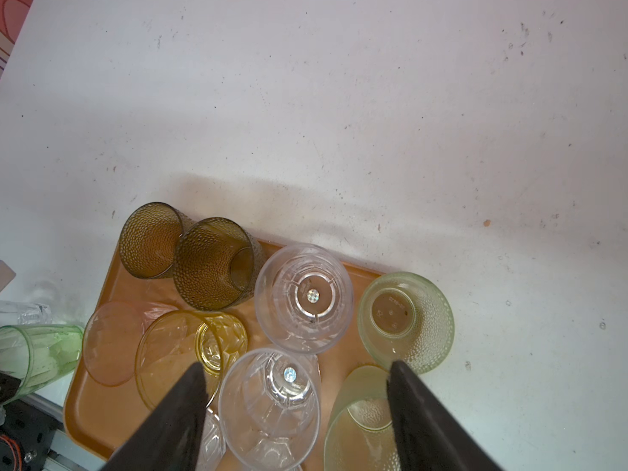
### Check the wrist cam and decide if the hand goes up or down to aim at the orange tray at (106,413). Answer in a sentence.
From the wrist cam's viewpoint, getting the tool on the orange tray means going down.

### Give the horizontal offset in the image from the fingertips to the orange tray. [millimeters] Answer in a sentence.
Measured sideways from the fingers, the position of the orange tray is 222 mm to the left.

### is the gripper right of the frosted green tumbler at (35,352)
Yes.

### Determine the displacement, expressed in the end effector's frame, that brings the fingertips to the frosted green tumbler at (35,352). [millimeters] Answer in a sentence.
In the end effector's own frame, reaching the frosted green tumbler at (35,352) takes a move of 272 mm to the left, 173 mm down and 152 mm forward.

